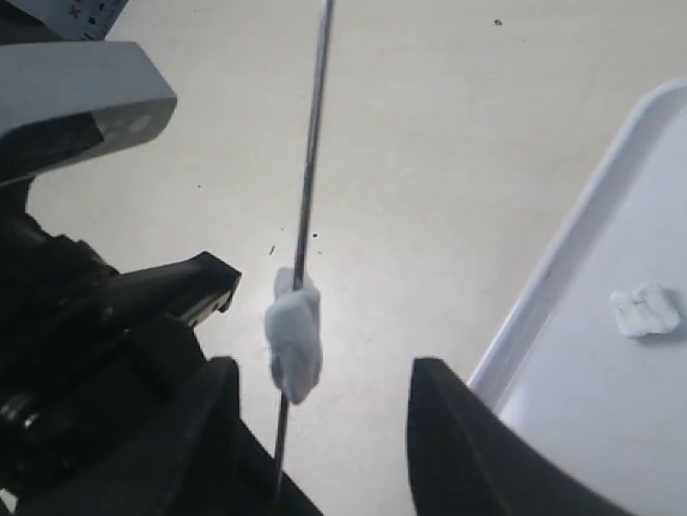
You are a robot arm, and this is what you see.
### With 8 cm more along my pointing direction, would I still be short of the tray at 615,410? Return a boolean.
true

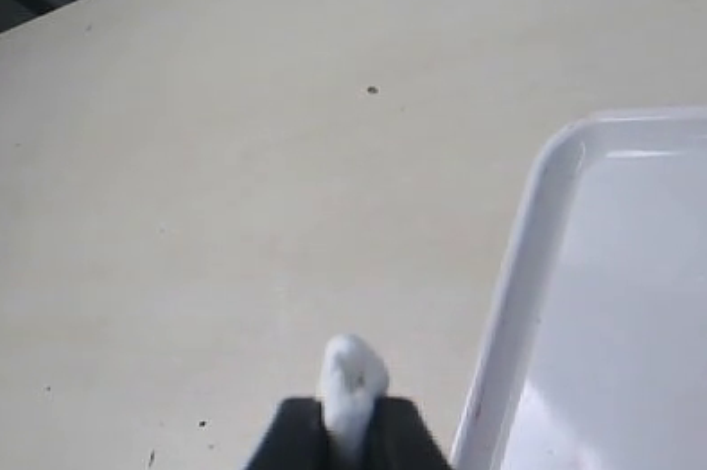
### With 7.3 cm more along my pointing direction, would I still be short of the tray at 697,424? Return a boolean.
true

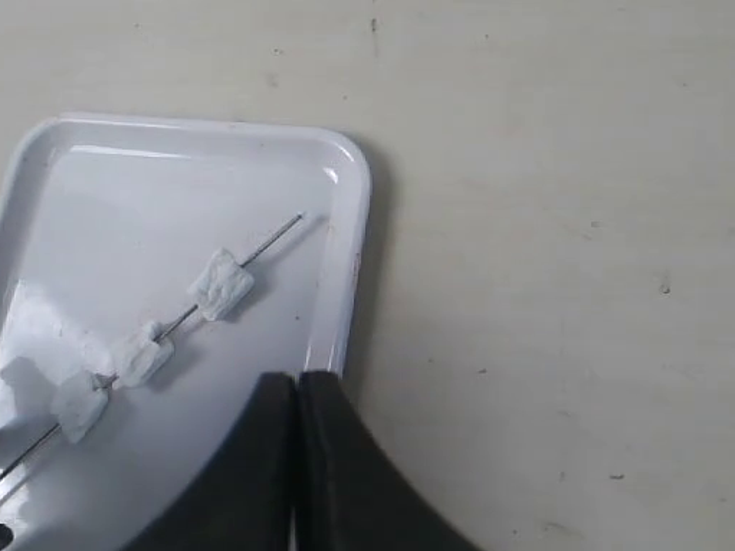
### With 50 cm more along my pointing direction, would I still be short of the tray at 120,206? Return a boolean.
false

